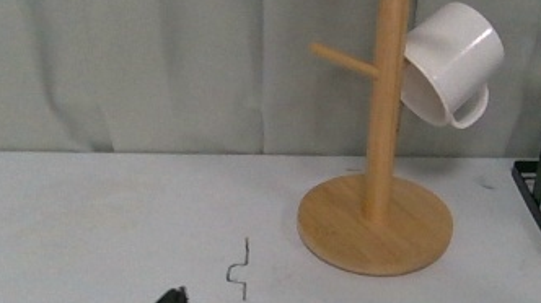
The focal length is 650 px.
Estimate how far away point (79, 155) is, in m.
0.628
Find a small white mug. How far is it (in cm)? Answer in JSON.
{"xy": [453, 51], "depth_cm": 45.8}
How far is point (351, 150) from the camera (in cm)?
62.3
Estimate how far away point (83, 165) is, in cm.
61.4
